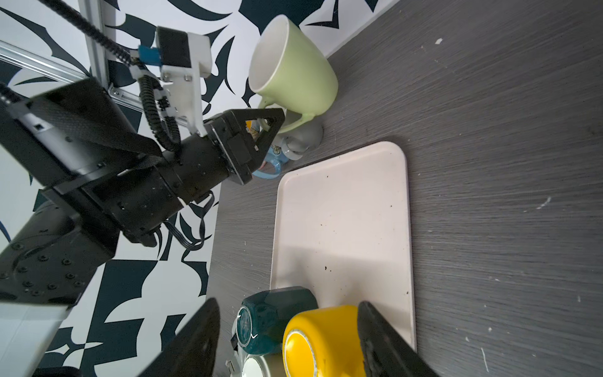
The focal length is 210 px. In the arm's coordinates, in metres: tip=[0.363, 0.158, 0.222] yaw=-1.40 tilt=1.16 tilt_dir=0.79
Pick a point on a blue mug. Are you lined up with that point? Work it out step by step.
Blue mug: at (277, 160)
Going straight down, the gripper lands at: (456, 296)
Error right in the picture ≈ -0.255 m
Error up in the picture ≈ 0.237 m
Picture right, in the arm's axes = (cos(yaw), sin(yaw)) = (cos(-1.40), sin(-1.40)) = (0.170, -0.985)
Picture up, in the arm's axes = (-sin(yaw), cos(yaw)) = (0.985, 0.170)
Move = error right * picture right + error up * picture up = -0.255 * (0.170, -0.985) + 0.237 * (0.985, 0.170) = (0.190, 0.291) m
Goal = tip + move = (0.363, 0.158) + (0.190, 0.291) = (0.553, 0.449) m
Distance to move = sqrt(0.190^2 + 0.291^2) = 0.348 m
Lined up (within 0.02 m)? 0.348 >= 0.02, so no
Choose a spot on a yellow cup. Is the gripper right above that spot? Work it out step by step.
Yellow cup: at (321, 341)
Going straight down, the gripper lands at: (456, 296)
Error right in the picture ≈ -0.096 m
Error up in the picture ≈ -0.040 m
Picture right, in the arm's axes = (cos(yaw), sin(yaw)) = (cos(-1.40), sin(-1.40)) = (0.170, -0.985)
Picture up, in the arm's axes = (-sin(yaw), cos(yaw)) = (0.985, 0.170)
Move = error right * picture right + error up * picture up = -0.096 * (0.170, -0.985) + (-0.040) * (0.985, 0.170) = (-0.056, 0.088) m
Goal = tip + move = (0.363, 0.158) + (-0.056, 0.088) = (0.307, 0.246) m
Distance to move = sqrt((-0.056)^2 + 0.088^2) = 0.104 m
Lined up (within 0.02 m)? 0.104 >= 0.02, so no
